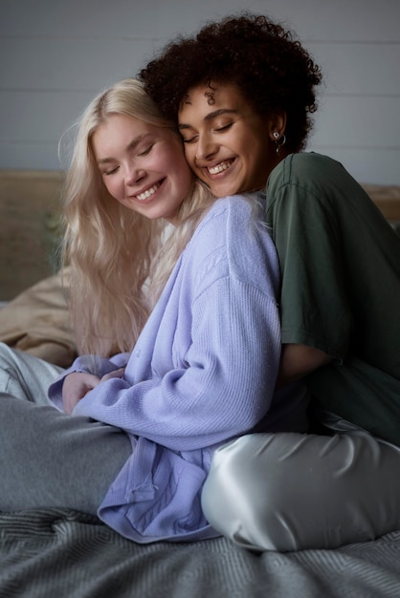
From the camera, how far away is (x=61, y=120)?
452 centimetres

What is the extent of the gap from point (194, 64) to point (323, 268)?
0.59m

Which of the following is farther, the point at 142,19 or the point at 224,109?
the point at 142,19

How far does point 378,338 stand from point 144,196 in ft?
2.16

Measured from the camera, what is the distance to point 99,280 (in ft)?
7.13

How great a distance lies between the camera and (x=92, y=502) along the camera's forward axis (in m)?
1.49

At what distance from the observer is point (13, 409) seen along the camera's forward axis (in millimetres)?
1542

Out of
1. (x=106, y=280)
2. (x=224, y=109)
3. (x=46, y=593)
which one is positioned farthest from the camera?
(x=106, y=280)

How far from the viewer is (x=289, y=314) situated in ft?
4.86

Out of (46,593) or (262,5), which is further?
(262,5)

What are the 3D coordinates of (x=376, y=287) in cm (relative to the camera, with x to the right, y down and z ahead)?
(33, -2, 158)

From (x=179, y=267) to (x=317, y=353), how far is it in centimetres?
38

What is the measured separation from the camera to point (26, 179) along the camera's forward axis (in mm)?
4363

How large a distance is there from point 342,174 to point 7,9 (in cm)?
332

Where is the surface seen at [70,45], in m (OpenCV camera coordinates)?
(-0.68, -1.34, 4.40)

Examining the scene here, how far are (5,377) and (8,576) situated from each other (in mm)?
1013

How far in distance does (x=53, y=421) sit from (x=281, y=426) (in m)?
0.44

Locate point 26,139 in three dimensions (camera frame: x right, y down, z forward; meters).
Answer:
(-0.95, -0.87, 4.56)

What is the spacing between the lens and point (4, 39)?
4426mm

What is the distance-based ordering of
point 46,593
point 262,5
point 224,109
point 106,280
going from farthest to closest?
point 262,5, point 106,280, point 224,109, point 46,593

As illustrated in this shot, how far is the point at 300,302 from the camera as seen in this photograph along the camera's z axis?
1.48 m

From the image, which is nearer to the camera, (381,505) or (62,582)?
(62,582)

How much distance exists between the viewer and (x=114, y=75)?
4.42 metres
